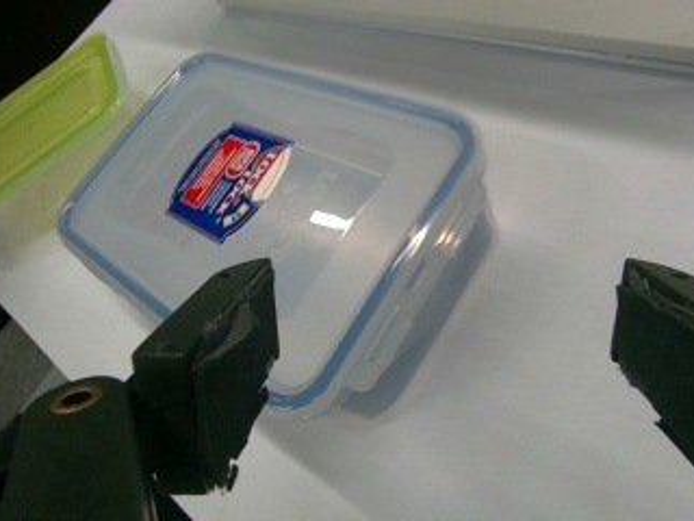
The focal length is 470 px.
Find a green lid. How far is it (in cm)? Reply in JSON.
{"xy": [31, 126], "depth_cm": 34.4}
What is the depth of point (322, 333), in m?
0.15
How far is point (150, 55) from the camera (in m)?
0.42
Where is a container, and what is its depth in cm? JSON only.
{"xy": [283, 166], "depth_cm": 18.8}
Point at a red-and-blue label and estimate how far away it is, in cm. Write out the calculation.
Location: (228, 181)
Edge pixels: (197, 229), (261, 133)
Size in the image = √((261 - 197)² + (229 - 133)²) = 115 px
Real size ≈ 4.9 cm
Distance = focal length × real size / size in the image = 470 × 4.9 / 115 = 20.0 cm
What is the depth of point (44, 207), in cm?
36.8
